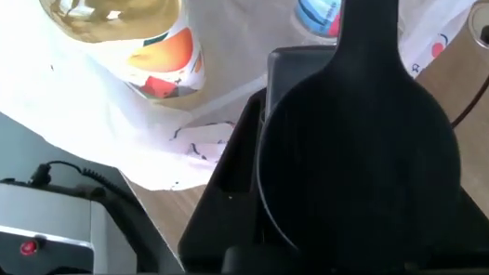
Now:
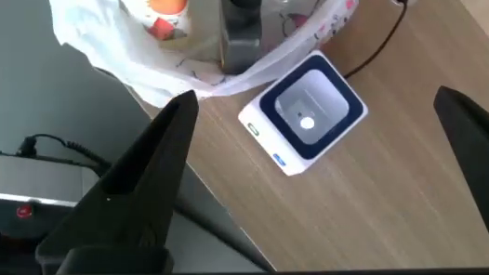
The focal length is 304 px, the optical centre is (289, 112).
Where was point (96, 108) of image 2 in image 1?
hidden
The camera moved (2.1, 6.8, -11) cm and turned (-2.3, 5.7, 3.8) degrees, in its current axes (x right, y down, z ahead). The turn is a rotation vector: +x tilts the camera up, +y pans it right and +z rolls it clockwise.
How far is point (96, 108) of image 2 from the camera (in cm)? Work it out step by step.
In image 1: hidden, so can't triangulate
Depth ~ 75.5 cm
